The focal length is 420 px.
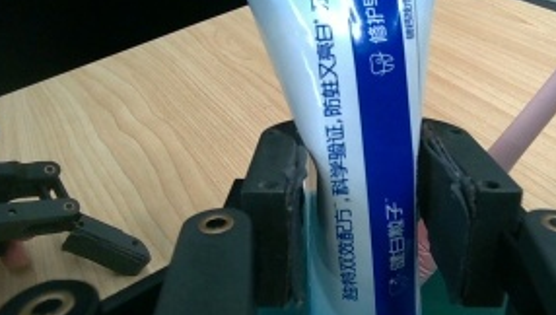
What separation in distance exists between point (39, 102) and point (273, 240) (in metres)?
0.374

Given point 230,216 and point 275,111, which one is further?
point 275,111

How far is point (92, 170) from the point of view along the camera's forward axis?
30.8 cm

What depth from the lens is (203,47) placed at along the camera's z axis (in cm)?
41.0

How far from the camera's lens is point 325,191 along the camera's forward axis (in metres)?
0.079

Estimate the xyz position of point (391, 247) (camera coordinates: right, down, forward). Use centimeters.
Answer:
(2.1, 1.6, 7.6)

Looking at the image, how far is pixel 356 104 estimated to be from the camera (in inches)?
2.89

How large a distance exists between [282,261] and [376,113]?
1.22 inches

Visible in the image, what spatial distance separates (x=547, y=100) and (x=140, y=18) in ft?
2.524

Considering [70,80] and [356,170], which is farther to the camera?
[70,80]

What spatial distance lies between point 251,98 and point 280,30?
264 millimetres

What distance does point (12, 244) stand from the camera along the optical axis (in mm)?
231

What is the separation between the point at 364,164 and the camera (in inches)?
2.95

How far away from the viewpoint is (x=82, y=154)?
1.059 ft

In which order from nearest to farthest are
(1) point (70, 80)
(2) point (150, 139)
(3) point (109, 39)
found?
1. (2) point (150, 139)
2. (1) point (70, 80)
3. (3) point (109, 39)

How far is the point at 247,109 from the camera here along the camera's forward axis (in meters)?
0.329

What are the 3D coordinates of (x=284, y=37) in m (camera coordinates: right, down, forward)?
(0.001, -0.022, 0.077)
